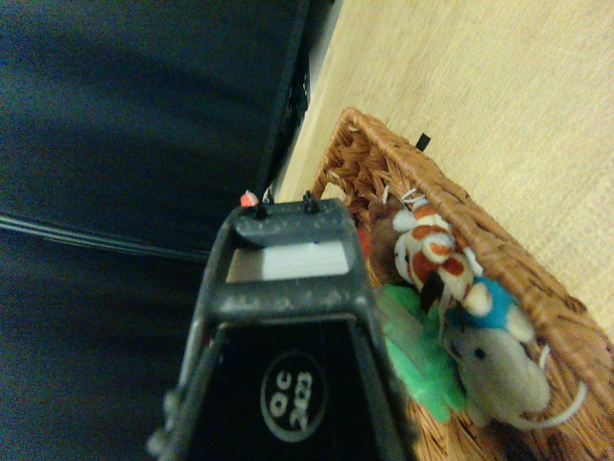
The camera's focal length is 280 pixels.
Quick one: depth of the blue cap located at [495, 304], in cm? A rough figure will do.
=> About 13 centimeters.
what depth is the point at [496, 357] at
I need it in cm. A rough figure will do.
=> About 13 centimeters.
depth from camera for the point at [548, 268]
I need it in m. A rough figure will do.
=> About 0.14 meters.
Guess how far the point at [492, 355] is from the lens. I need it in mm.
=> About 129 millimeters.
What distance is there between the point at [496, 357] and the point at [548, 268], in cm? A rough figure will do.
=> About 5 centimeters.
